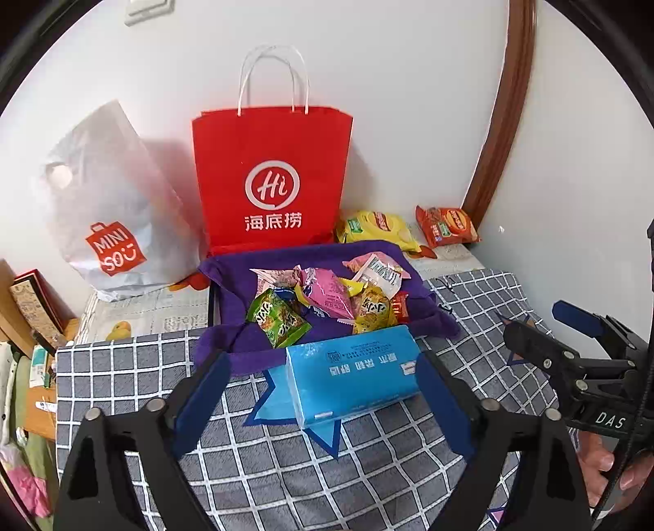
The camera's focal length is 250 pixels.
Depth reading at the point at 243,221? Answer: about 15.4 in
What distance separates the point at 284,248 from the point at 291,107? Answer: about 10.1 in
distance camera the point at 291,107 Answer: about 13.9 in
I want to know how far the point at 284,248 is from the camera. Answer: about 17.4 in
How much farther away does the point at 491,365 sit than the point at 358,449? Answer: about 3.3 in
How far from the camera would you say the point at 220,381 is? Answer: about 3.9 in
